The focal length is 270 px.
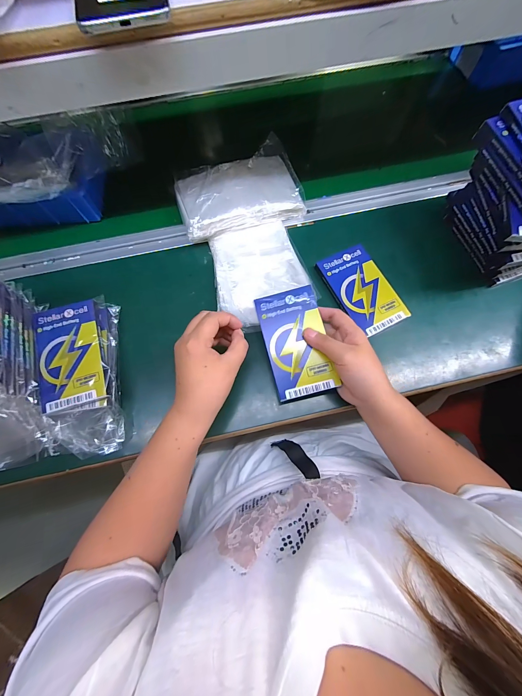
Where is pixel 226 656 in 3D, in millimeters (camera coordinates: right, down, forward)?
(-20, 176, 155)

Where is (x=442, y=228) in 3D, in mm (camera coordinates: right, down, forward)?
(293, -193, 439)

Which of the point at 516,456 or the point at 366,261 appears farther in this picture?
the point at 516,456

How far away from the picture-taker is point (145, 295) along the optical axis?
0.409m

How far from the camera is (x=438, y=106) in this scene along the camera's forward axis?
2.018ft

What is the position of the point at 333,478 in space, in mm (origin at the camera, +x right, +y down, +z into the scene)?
(74, 134, 277)

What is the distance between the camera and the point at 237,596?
0.601 ft

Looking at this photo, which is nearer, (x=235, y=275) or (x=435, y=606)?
(x=435, y=606)

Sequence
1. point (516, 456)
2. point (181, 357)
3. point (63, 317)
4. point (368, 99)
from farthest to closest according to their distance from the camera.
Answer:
point (368, 99), point (516, 456), point (63, 317), point (181, 357)

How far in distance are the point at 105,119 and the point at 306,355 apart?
0.392 m

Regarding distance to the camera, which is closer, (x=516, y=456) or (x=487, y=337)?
(x=487, y=337)

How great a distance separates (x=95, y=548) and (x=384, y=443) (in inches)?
12.51

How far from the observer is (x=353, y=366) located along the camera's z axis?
0.976 ft

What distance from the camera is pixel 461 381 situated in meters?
0.364

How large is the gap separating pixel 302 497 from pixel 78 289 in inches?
16.90

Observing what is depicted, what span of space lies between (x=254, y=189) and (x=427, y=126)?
0.569 meters

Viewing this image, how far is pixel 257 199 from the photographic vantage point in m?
0.408

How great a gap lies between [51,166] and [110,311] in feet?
0.651

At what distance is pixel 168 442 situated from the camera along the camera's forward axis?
10.81 inches

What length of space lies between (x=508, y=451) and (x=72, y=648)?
2.359ft

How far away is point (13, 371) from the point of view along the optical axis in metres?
0.301

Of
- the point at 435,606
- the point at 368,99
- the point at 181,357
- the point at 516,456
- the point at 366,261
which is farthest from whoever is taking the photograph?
the point at 368,99

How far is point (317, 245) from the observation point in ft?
1.410
